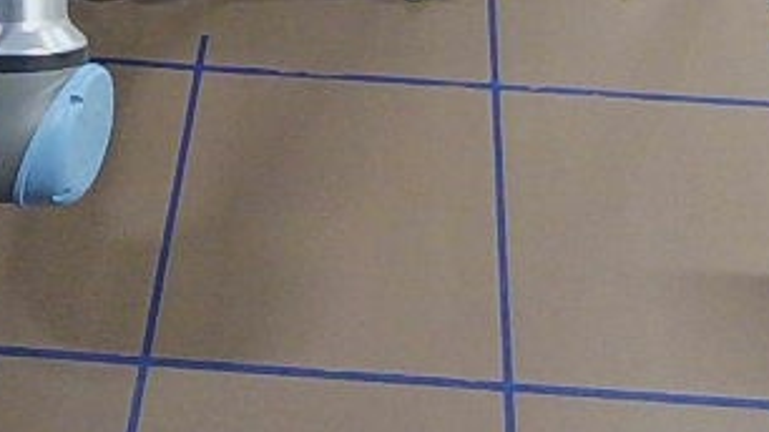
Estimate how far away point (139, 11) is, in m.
1.307
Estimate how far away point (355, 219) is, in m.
1.122
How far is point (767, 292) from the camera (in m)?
1.069
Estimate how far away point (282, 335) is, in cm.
103.8
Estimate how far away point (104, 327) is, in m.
1.042
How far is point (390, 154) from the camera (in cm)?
117.8
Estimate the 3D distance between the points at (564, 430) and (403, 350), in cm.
18.7
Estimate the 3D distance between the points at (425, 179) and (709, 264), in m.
0.345
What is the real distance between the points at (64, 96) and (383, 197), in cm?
52.8
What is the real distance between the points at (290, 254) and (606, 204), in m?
0.392
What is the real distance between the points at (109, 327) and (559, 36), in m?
0.709
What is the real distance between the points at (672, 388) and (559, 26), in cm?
51.2
